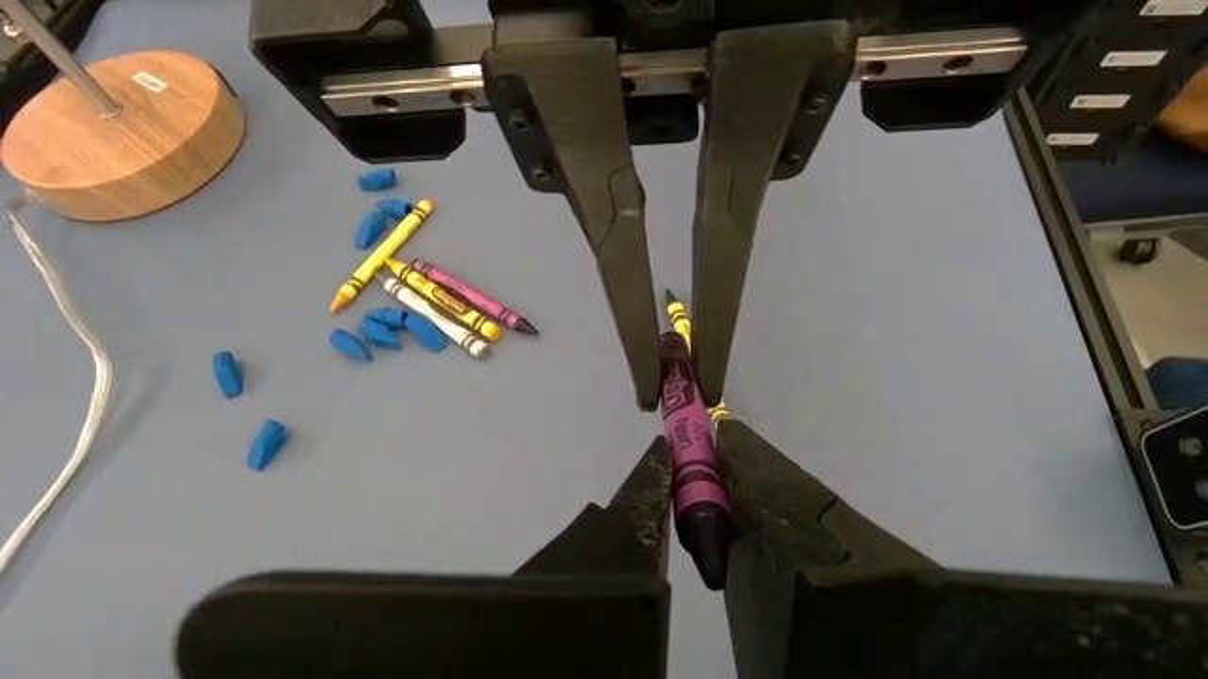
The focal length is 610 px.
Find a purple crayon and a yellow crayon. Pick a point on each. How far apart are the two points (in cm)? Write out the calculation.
Purple crayon: pixel (703, 540), depth: about 8.6 cm
Yellow crayon: pixel (421, 210), depth: about 37.9 cm
Difference in the image plane: about 17.1 cm
Depth difference = 37.9 - 8.6 = 29.3 cm
Straight-line distance = sqrt(difference in the image plane^2 + depth difference^2) = sqrt(17.1^2 + 29.3^2) = 33.9 cm
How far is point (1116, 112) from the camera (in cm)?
56.4
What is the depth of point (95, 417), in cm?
31.8
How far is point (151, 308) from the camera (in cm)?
36.0
